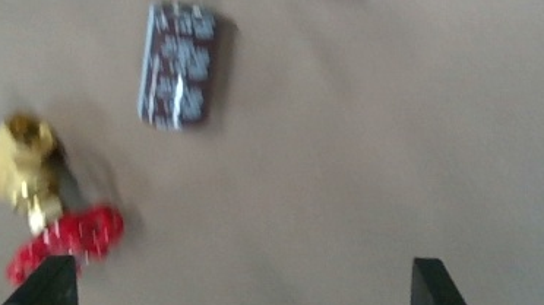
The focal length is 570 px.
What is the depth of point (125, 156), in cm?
26.3
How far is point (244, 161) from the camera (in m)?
0.25
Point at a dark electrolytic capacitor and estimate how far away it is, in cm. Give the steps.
Position in the image: (182, 28)
Endpoints: (170, 128), (185, 4)
Apparent size = sqrt((185 - 170)**2 + (128 - 4)**2) = 125 px
Physical size ~ 5.0 cm
Depth = focal length * physical size / apparent size = 570 * 5.0 / 125 = 22.8 cm
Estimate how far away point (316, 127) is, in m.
0.24
